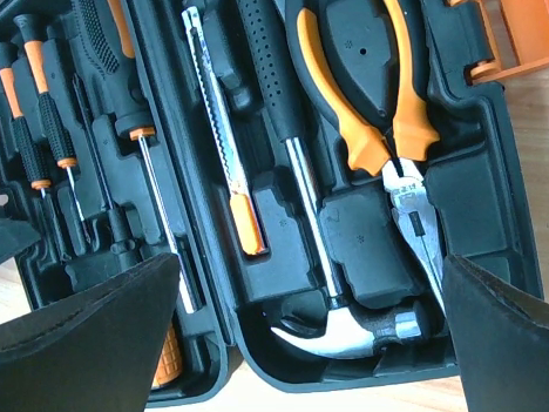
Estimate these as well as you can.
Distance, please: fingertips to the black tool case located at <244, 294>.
It measures 3.4 inches.

